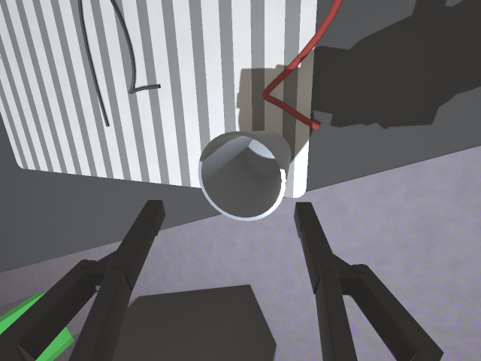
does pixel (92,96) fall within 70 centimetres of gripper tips Yes.
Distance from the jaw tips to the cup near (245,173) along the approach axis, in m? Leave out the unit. 0.10
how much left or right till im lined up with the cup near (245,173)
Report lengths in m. right by 0.01
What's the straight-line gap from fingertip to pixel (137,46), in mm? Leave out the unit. 245
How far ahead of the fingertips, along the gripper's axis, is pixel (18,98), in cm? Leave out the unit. 27
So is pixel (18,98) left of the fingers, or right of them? left
